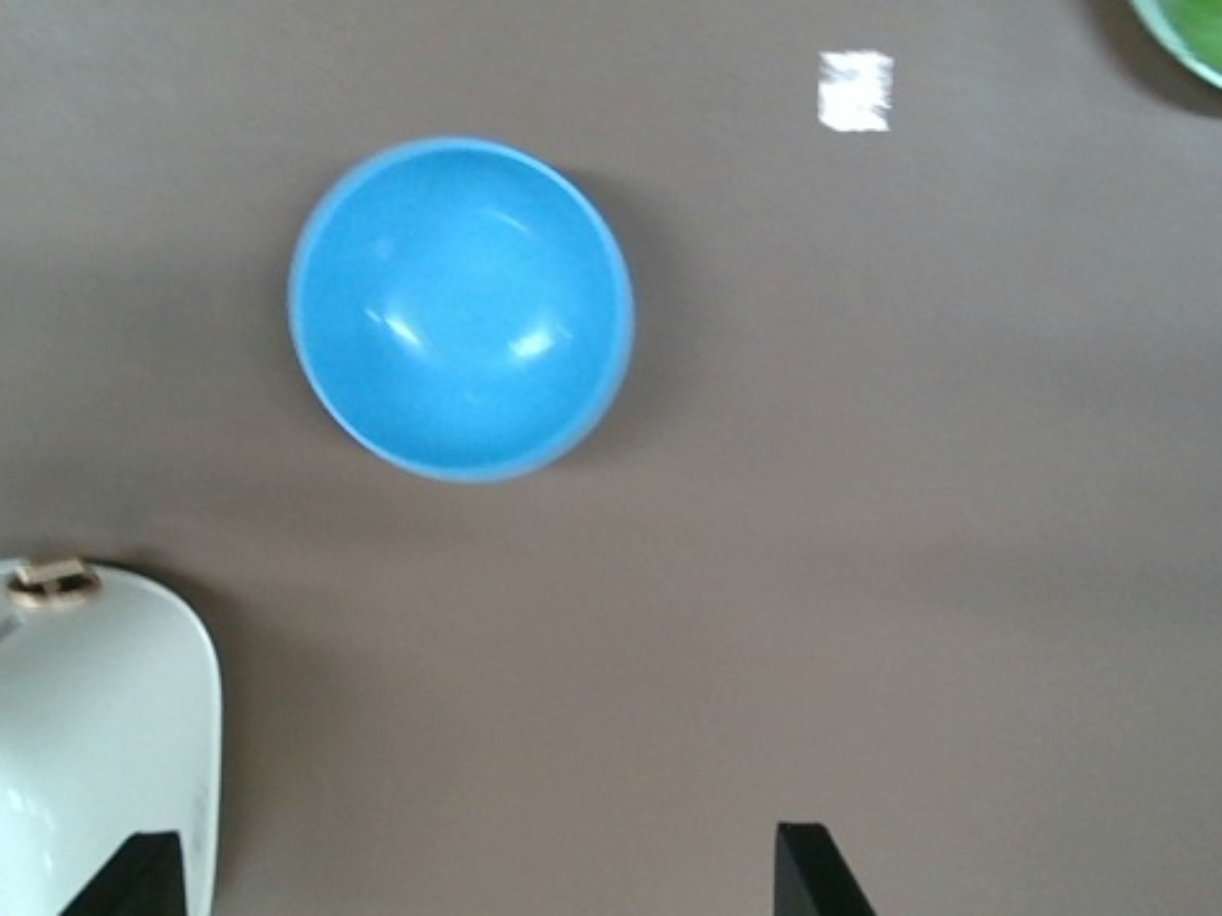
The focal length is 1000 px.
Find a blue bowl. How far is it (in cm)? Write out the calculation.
Position in the image: (456, 279)
Endpoints: (289, 310), (631, 310)
Size in the image = 631 - 289 = 342 px
True size ~ 13.5 cm
Depth = focal length * true size / size in the image = 1000 * 13.5 / 342 = 39.5 cm
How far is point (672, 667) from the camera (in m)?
0.49
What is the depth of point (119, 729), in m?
0.40
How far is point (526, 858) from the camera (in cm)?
52.6
